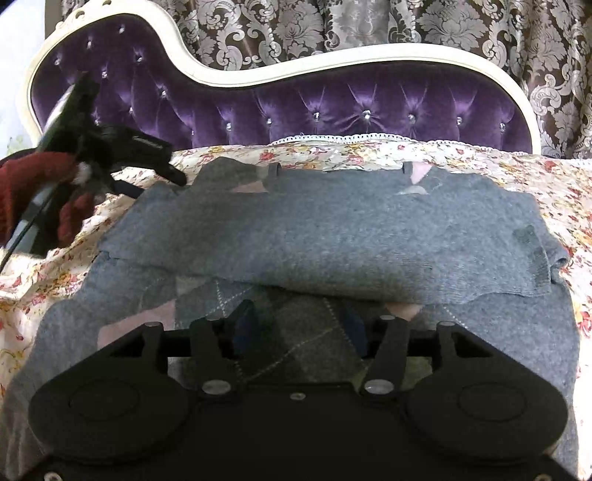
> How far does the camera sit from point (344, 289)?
0.150 m
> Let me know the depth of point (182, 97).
0.499 m
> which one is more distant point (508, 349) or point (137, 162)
point (137, 162)
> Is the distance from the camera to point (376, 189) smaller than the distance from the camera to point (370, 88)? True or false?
true
